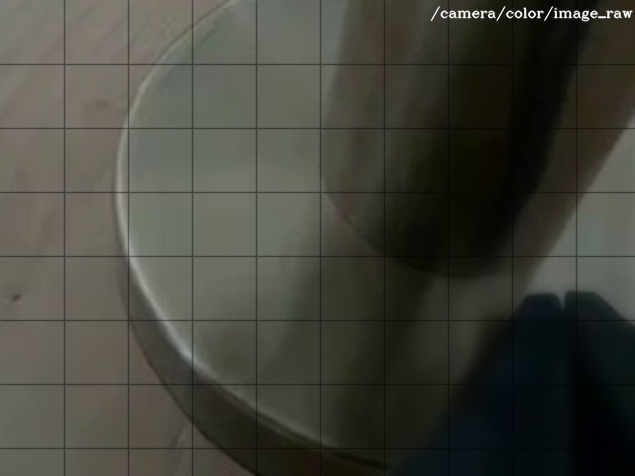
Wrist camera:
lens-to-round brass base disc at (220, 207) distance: 4.6 inches
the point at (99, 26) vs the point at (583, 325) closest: the point at (583, 325)
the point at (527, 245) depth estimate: 4.1 inches
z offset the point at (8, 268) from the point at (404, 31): 1.8 inches
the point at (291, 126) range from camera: 4.9 inches
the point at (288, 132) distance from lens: 4.9 inches
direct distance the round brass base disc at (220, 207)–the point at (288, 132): 0.6 inches
